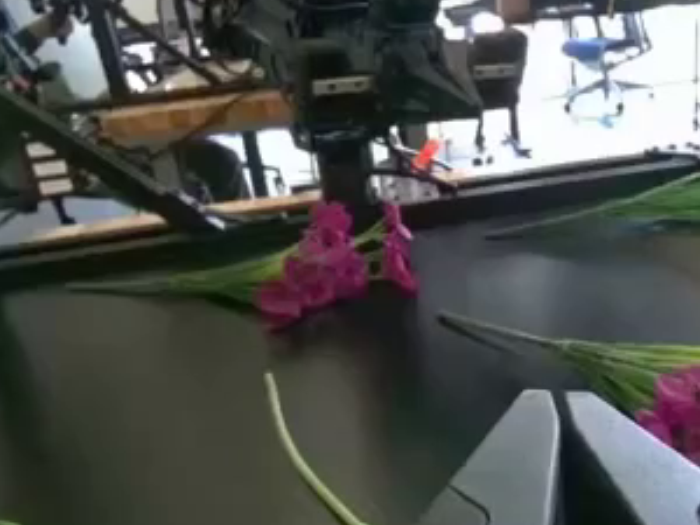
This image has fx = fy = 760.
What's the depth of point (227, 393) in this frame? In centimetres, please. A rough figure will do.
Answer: 49
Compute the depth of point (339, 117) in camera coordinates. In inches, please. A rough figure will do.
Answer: 22
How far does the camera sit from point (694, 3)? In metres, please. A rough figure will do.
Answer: 4.18
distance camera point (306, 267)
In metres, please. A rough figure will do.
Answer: 0.57
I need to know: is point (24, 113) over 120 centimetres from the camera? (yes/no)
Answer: No.
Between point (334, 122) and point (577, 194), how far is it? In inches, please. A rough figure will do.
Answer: 12
